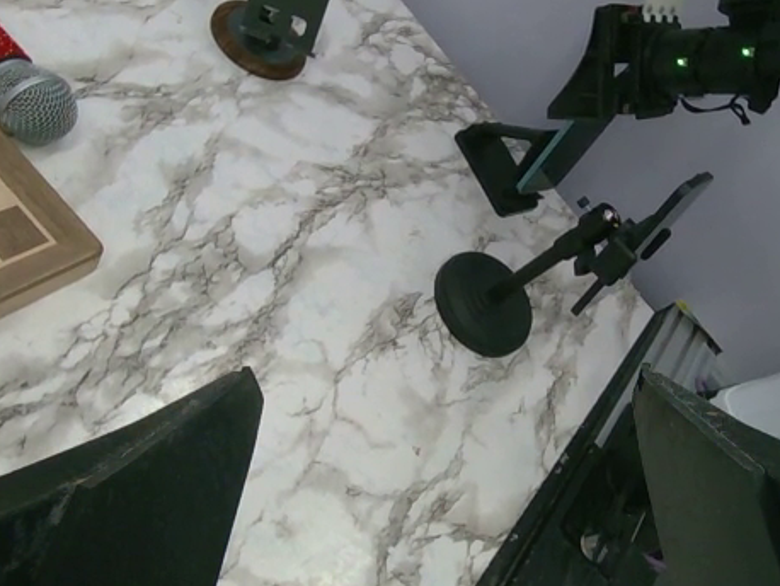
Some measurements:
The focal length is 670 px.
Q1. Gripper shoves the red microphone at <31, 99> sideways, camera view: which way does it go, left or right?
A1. left

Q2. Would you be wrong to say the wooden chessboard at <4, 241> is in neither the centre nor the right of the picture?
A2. no

